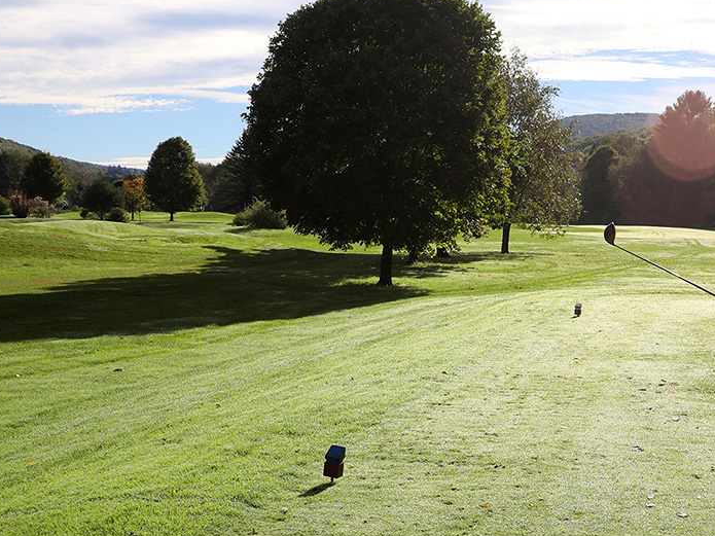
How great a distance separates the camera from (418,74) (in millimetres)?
30507

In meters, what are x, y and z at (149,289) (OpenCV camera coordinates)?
(-7.51, 0.75, 32.15)

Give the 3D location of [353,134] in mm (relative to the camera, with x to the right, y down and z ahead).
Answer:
(-48, -5200, 31064)

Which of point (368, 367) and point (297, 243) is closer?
point (368, 367)

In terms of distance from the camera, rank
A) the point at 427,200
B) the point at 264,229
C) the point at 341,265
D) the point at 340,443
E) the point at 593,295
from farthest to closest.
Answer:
the point at 264,229
the point at 341,265
the point at 427,200
the point at 593,295
the point at 340,443

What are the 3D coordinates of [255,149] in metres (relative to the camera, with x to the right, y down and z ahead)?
(-4.00, -4.94, 34.12)

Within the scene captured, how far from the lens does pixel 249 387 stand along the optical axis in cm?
1455

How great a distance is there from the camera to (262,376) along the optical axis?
15547 mm

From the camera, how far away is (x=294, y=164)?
3148 cm

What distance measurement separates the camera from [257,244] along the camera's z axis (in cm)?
5743

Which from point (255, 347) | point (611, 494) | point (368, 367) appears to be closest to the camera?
point (611, 494)

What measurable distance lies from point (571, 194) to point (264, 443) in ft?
154

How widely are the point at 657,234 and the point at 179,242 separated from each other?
41.4m

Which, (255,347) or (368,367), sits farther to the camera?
(255,347)

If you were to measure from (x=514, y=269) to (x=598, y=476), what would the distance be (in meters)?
34.2

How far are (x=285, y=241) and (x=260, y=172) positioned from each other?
2744 cm

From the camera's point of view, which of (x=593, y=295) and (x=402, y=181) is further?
(x=402, y=181)

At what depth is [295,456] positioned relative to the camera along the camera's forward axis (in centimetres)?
909

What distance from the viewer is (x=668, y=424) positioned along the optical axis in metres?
9.66

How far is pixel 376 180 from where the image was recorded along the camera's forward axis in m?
31.0

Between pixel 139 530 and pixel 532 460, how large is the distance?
385 cm

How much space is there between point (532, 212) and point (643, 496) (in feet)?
141

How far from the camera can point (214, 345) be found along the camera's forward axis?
2005 cm
